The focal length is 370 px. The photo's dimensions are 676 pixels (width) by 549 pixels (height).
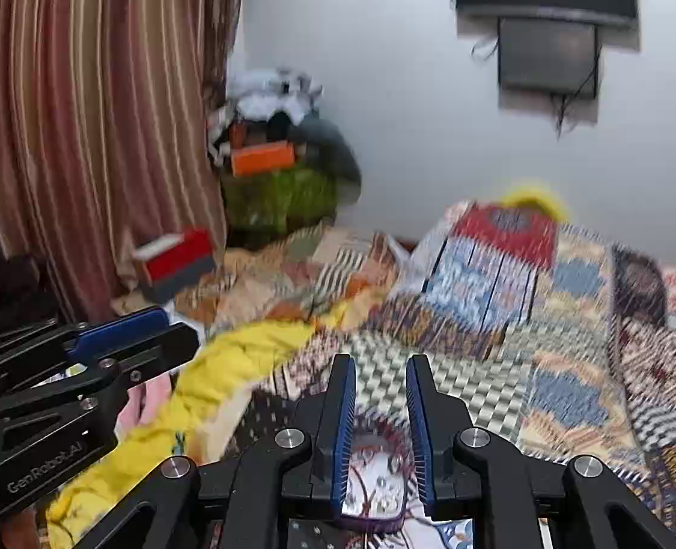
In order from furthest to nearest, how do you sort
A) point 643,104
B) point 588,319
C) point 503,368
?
point 643,104 → point 588,319 → point 503,368

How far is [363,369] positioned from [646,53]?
58.30 inches

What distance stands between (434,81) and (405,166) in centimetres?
43.7

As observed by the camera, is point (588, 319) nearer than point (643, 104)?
Yes

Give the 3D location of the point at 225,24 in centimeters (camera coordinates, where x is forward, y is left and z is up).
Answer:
(175.7, 70.4, 146.2)

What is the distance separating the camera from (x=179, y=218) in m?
1.779

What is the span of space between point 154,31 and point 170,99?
0.400m

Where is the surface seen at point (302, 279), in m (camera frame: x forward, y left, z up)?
(1.124, 0.108, -0.015)

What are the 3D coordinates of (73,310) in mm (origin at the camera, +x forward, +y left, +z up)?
(1443, 1273, -165)

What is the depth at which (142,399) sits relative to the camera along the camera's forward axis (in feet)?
2.106

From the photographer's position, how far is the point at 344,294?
1.066 metres

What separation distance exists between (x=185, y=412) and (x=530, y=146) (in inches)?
58.22

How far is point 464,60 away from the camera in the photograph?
51.12 inches

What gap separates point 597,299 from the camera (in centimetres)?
61.2

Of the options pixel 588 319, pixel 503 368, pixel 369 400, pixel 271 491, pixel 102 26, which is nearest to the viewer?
pixel 271 491

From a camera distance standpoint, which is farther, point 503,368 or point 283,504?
point 503,368

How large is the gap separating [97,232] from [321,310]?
121.9 centimetres

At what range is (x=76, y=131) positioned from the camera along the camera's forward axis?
1.274 metres

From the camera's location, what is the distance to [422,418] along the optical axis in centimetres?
8.7

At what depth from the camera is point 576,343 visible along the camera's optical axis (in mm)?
517

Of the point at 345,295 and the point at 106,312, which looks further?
the point at 106,312

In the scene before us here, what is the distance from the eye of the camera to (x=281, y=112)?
1.566 meters

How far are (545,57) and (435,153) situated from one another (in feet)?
2.210
